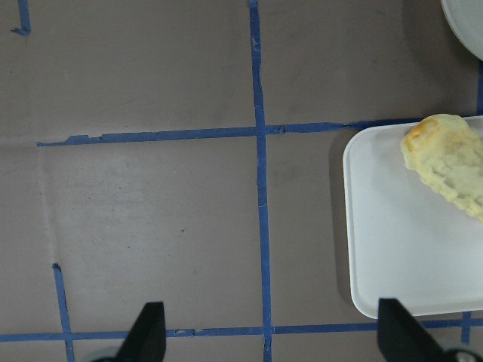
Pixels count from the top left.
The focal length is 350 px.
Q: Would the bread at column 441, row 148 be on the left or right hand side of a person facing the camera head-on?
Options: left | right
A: left
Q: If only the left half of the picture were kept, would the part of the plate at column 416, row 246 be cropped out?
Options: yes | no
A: yes
